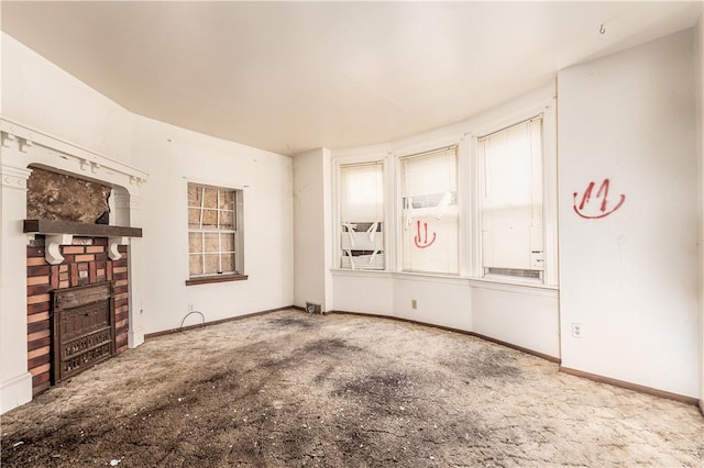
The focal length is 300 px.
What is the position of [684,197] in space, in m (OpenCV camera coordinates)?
(2.35, -0.26, 2.13)

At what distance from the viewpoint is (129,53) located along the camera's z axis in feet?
7.68

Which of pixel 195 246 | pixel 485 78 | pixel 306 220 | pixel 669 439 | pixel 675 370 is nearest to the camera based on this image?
pixel 669 439

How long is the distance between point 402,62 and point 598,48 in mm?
1516

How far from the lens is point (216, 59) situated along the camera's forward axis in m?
2.44

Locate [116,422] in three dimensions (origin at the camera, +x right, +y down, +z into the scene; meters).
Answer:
(-1.51, 1.20, 1.92)

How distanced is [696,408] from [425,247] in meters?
2.66

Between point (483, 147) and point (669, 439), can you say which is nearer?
point (669, 439)

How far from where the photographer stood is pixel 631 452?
163 centimetres

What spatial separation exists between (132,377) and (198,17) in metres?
2.84

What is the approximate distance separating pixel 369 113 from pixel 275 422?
313 cm

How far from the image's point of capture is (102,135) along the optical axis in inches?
120

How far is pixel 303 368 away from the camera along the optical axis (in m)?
2.71

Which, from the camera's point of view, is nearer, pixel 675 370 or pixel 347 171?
pixel 675 370

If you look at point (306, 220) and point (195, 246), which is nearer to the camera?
point (195, 246)

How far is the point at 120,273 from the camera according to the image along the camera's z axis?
10.5 ft

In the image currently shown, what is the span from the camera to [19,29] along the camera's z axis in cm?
208

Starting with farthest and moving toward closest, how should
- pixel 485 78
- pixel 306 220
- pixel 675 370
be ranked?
pixel 306 220, pixel 485 78, pixel 675 370

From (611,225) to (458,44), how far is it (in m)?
1.86

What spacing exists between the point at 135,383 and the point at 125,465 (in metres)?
1.06

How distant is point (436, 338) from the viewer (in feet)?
11.6

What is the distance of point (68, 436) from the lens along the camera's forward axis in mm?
1785

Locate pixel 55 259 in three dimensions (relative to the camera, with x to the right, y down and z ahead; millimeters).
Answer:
(-2364, 206, 2404)
